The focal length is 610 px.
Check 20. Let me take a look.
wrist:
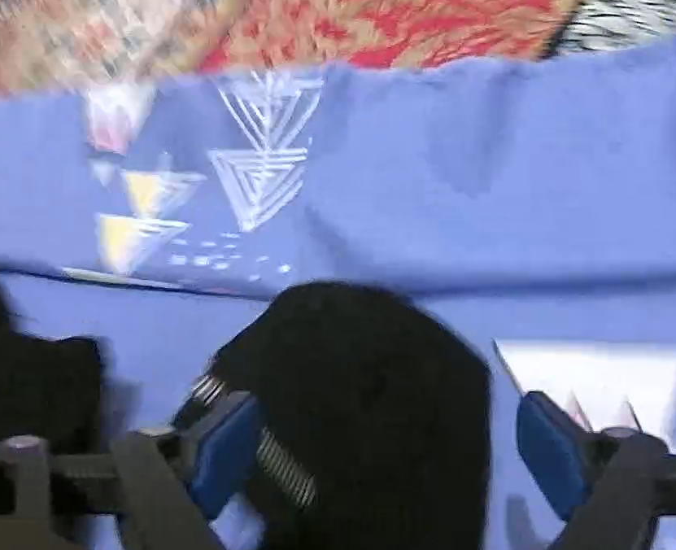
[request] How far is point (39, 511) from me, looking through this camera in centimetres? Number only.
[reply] 7.1
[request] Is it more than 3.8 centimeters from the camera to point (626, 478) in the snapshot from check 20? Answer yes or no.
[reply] yes
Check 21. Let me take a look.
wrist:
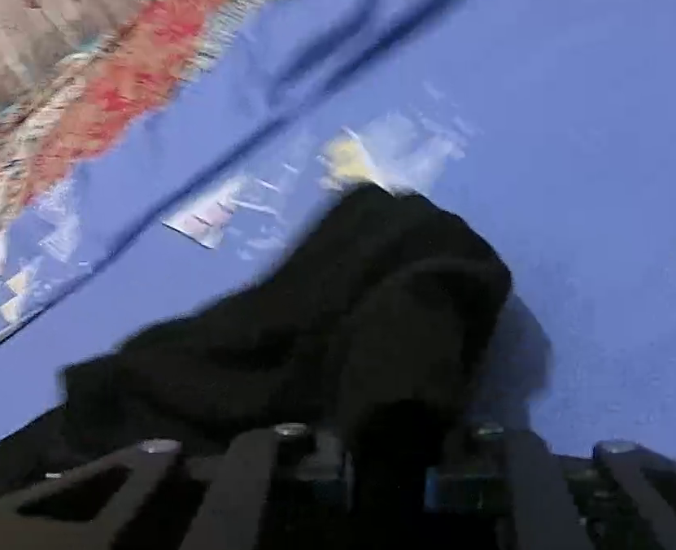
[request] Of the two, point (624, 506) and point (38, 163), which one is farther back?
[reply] point (38, 163)
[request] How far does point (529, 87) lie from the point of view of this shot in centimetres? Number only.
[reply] 30.7
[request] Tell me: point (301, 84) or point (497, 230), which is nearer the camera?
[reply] point (497, 230)
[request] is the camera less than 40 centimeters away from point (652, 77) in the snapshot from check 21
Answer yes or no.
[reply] yes
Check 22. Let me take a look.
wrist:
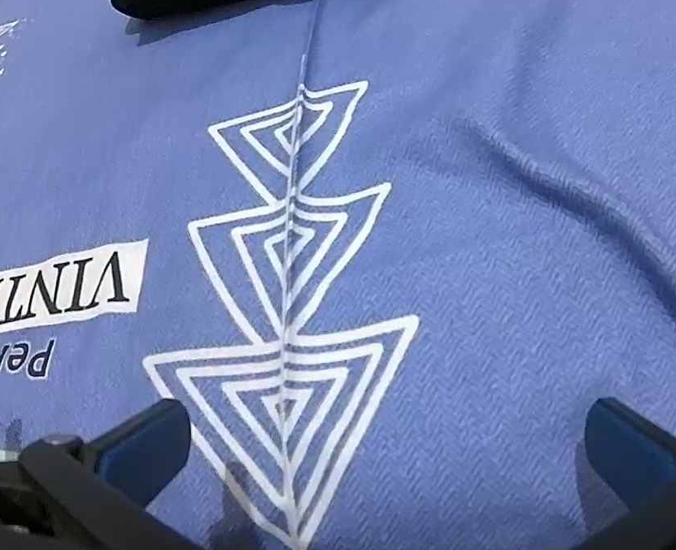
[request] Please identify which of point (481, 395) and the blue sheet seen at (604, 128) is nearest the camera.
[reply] point (481, 395)
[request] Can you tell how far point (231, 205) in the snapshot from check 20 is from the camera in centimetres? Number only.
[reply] 21.1
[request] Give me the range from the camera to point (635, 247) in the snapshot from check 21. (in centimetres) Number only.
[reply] 19.2
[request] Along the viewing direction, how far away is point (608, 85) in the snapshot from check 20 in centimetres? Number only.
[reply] 18.8
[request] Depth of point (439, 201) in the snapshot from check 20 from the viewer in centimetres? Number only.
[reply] 18.7
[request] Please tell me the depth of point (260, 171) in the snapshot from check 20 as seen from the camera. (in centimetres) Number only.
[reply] 21.7
